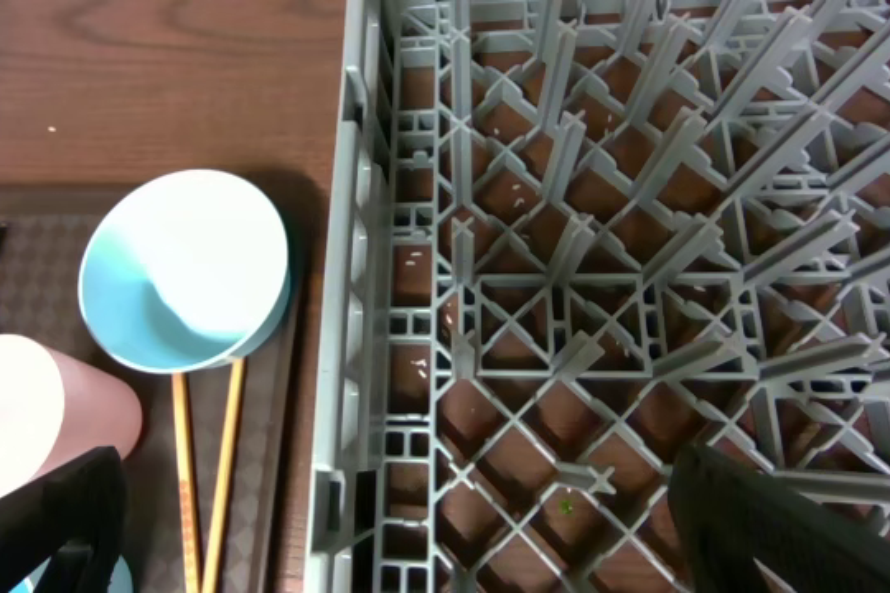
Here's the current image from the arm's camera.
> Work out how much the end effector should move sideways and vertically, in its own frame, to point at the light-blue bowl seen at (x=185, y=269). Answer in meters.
You'd move 0.137 m to the left and 0.055 m down.
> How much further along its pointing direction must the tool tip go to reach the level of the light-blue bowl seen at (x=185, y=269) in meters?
0.241 m ahead.
